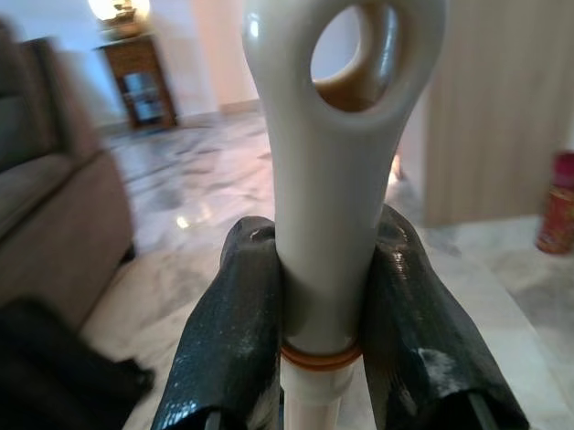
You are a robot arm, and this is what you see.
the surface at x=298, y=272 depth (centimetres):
7.4
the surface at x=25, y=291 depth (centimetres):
88.6
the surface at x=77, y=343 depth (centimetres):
90.6
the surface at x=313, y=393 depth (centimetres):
10.1
